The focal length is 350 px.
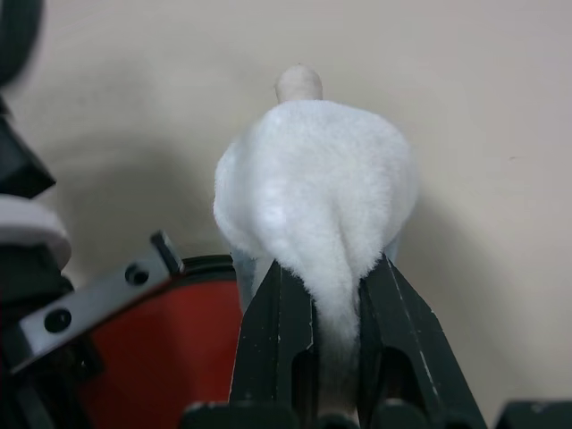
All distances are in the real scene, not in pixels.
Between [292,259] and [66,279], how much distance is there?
0.260 ft

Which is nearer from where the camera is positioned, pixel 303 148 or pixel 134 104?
pixel 303 148

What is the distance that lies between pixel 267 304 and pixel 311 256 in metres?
0.012

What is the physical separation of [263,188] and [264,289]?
0.068 feet

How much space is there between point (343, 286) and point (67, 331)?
0.069 m

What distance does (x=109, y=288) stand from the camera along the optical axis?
0.297 feet

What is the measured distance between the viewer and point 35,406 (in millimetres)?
85

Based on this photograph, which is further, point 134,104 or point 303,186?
point 134,104

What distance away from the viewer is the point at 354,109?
0.275ft

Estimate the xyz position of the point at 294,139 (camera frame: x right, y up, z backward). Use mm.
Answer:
(3, 16, -77)

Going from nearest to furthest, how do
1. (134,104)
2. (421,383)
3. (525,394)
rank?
(421,383)
(525,394)
(134,104)

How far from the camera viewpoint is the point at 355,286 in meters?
0.068

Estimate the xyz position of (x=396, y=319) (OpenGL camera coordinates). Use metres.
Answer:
(0.020, -0.019, -0.062)

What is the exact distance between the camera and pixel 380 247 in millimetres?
71

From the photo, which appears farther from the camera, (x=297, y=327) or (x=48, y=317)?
(x=48, y=317)

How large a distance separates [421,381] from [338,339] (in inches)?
0.62

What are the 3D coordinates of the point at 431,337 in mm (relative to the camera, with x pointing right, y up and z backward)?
(26, -22, -61)

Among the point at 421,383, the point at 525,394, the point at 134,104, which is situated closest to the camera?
the point at 421,383

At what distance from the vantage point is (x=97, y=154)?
8.02 inches

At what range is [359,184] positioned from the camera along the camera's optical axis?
74 mm

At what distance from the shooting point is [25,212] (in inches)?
3.87

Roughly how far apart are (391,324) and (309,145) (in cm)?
4.0

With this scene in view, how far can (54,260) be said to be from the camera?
0.357 ft
